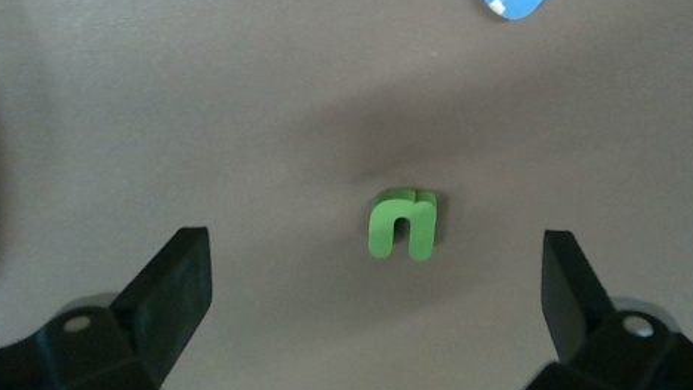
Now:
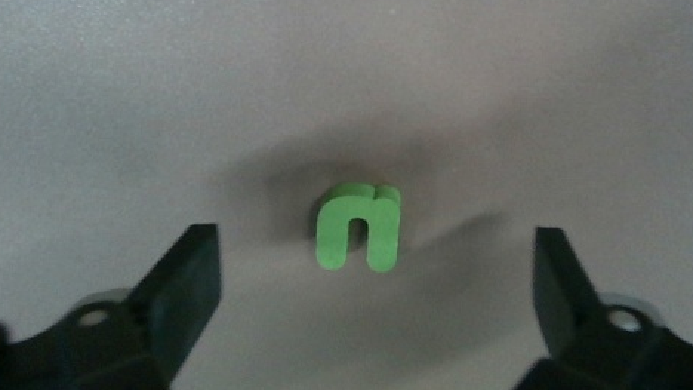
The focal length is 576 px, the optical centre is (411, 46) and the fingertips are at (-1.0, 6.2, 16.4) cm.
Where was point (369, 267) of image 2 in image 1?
[410, 256]
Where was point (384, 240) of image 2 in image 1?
[423, 235]
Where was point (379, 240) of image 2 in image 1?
[419, 235]
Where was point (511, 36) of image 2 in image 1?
[529, 74]
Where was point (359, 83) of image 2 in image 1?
[405, 110]
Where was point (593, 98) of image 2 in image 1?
[594, 125]
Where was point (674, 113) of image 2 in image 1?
[661, 137]
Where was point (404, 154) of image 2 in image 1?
[441, 167]
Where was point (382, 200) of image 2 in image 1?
[422, 203]
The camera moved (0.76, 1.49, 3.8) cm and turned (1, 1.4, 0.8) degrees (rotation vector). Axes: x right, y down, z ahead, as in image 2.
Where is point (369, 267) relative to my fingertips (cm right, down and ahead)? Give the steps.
In image 1: (410, 256)
Lens distortion: small
Without the rotation = (410, 256) rotated by (-1, -1.4, -0.8) degrees = (399, 268)
Parallax in x = 399 - 369 = 30 px
Pixels from centre = 399 - 411 = -12 px
Depth = (focal length * move right - pixels from centre * move ahead) / parallax = (576 * 0.76 - (-12) * 3.8) / 30 = (437.76 - (-45.6)) / 30 = 483.36 / 30 = 16.1 cm
Right of the camera = (x - centre x) * depth / focal length = (369 - 411) * 16.1 / 576 = -1.2 cm
Down from the camera = (y - centre y) * depth / focal length = (267 - 46) * 16.1 / 576 = 6.2 cm
Offset = (right, down, depth) - fingertips = (-1.2, 6.2, 16.1) - (-1.0, 6.2, 16.4) = (-0.2, 0.0, -0.3) cm
Between the fingers? yes
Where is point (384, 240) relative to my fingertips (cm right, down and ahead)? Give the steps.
In image 1: (423, 235)
Lens distortion: small
Without the rotation = (423, 235) rotated by (-1, -1.4, -0.8) degrees = (412, 246)
Parallax in x = 412 - 384 = 28 px
Pixels from centre = 412 - 411 = 1 px
Depth = (focal length * move right - pixels from centre * move ahead) / parallax = (576 * 0.76 - 1 * 3.8) / 28 = (437.76 - 3.8) / 28 = 433.96 / 28 = 15.5 cm
Right of the camera = (x - centre x) * depth / focal length = (384 - 411) * 15.5 / 576 = -0.7 cm
Down from the camera = (y - centre y) * depth / focal length = (240 - 46) * 15.5 / 576 = 5.2 cm
Offset = (right, down, depth) - fingertips = (-0.7, 5.2, 15.5) - (-1.0, 6.2, 16.4) = (0.3, -1.0, -0.9) cm
Between the fingers? maybe
